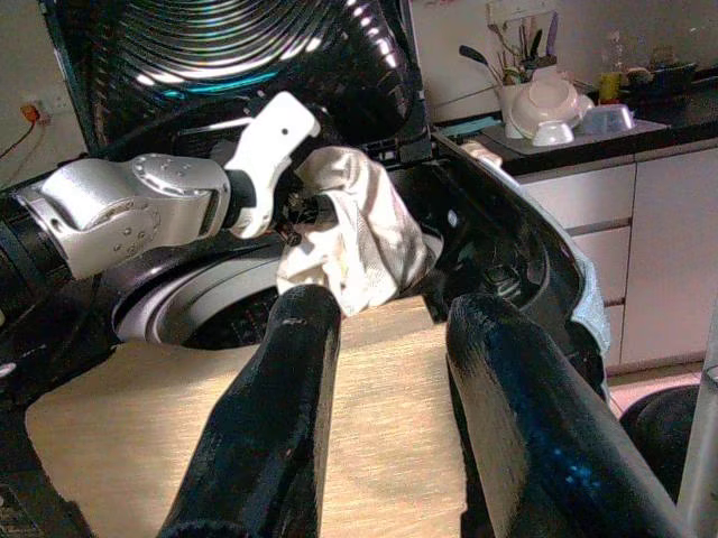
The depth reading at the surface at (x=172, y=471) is 0.349 metres.
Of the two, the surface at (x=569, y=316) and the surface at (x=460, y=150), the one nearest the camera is the surface at (x=569, y=316).
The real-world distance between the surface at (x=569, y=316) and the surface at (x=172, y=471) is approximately 0.318 metres.
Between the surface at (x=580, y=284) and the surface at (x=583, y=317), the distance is 0.026 metres.
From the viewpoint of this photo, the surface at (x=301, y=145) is 0.340 metres away.
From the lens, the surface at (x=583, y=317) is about 0.316 metres away.
